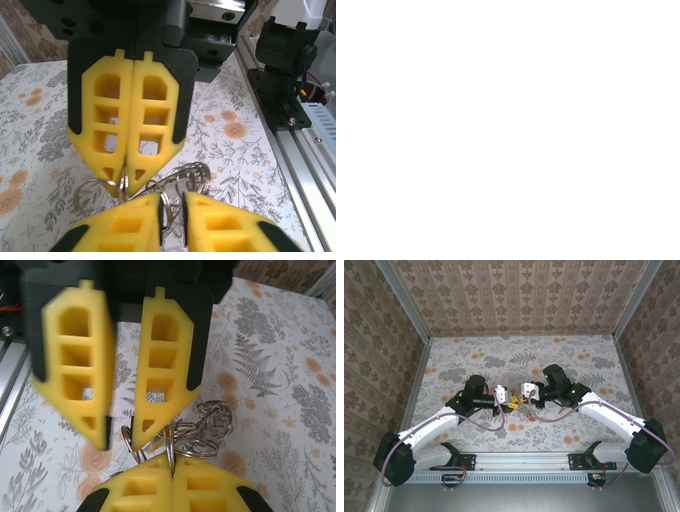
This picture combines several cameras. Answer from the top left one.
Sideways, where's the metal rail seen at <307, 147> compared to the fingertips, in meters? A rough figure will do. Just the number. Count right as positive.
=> 0.23
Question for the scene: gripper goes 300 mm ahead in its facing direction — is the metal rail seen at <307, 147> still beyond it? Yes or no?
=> no
